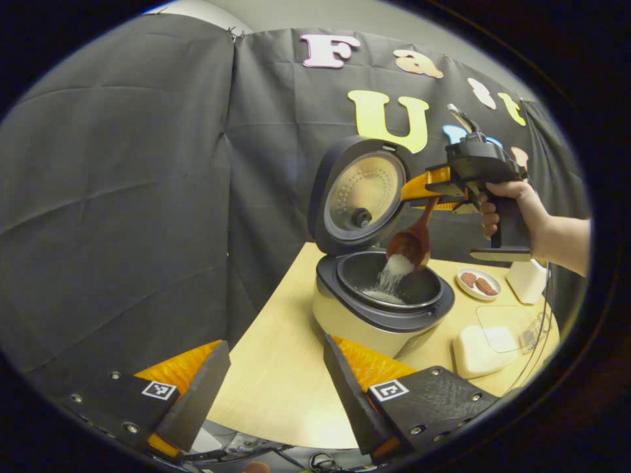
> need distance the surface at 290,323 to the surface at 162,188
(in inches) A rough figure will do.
23 in
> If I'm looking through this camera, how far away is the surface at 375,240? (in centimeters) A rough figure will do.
49 cm
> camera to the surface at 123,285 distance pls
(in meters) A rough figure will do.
0.40 m
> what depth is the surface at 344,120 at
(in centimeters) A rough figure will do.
72 cm
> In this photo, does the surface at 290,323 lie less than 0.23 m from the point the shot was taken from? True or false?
False
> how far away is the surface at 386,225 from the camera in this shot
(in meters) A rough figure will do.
0.49 m
